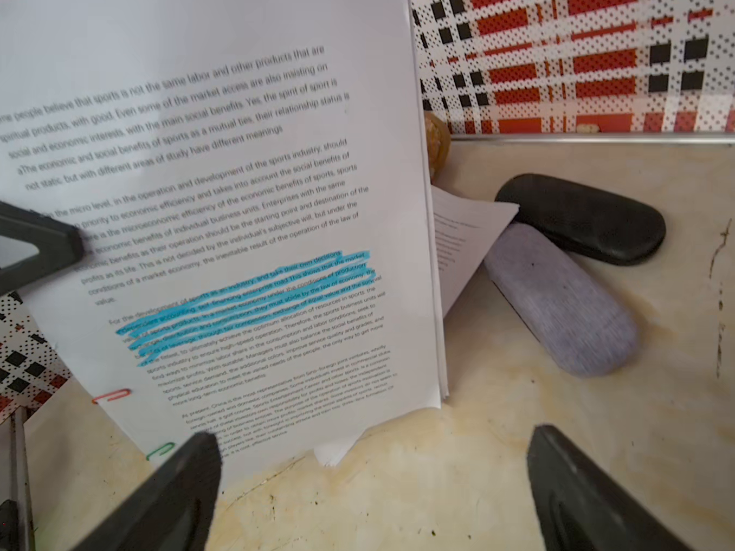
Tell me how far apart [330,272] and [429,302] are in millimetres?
72

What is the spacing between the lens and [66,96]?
13.9cm

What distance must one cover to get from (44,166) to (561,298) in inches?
13.16

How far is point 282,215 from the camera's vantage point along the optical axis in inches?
7.13

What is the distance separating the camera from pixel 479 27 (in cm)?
48.1

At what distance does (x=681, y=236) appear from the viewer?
0.324 m

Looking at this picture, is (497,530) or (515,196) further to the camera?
(515,196)

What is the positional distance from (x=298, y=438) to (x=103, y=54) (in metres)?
0.247

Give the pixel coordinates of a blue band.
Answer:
[252, 303]

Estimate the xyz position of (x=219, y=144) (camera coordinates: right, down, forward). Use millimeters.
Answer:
(-65, -54, 158)

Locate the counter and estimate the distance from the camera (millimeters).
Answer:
(663, 384), 264 millimeters

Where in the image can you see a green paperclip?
(162, 450)

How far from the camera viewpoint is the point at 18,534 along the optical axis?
1.459ft

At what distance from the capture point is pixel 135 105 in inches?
5.66

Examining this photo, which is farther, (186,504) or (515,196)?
(515,196)

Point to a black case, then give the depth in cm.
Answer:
(584, 218), 34.1 cm

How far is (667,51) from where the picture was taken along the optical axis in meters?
0.384

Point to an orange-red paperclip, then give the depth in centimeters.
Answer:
[113, 396], 22.2 centimeters

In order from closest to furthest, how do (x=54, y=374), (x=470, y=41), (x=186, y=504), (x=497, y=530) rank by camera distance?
(x=186, y=504) < (x=497, y=530) < (x=470, y=41) < (x=54, y=374)

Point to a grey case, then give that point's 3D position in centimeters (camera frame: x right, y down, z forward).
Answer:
(561, 298), at (15.8, 1.7, 29.8)

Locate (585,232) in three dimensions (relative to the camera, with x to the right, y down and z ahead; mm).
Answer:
(202, -38, 335)

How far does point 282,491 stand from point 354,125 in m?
0.313

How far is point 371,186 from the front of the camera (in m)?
0.183
